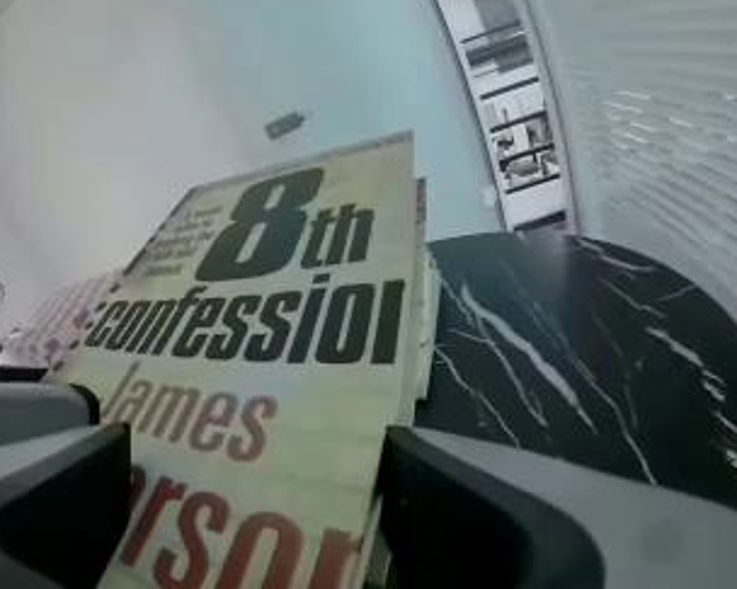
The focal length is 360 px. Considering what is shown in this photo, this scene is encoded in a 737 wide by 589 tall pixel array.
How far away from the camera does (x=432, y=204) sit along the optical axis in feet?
5.803

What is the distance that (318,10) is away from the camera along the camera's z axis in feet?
4.175

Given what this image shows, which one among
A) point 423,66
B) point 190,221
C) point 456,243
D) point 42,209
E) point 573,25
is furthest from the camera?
point 42,209

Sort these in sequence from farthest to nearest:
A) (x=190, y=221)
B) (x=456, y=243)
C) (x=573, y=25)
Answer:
(x=573, y=25) > (x=456, y=243) > (x=190, y=221)

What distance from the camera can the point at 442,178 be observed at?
66.71 inches

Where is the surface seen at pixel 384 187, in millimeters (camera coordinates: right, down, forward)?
(8, -44, 152)

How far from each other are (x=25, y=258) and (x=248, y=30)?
231.4 cm

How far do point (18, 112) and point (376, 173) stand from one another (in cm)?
269.2

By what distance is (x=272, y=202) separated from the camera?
16.3cm

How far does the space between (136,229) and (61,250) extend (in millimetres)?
774

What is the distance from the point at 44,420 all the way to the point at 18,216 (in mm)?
3012

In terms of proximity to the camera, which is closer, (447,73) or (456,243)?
(456,243)

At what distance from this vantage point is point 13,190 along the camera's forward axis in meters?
1.713

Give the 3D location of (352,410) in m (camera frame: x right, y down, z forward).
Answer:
(-0.004, 0.035, 0.110)

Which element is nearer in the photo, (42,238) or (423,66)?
(423,66)

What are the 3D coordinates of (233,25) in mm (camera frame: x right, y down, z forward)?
(-533, -1189, 1282)

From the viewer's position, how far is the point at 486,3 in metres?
1.647

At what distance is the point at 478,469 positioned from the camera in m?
0.083

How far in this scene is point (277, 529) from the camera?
0.095m

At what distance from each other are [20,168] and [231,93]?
1.684 meters

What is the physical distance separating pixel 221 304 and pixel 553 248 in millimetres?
290

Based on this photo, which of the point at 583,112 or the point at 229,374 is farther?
the point at 583,112

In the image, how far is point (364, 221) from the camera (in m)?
0.144
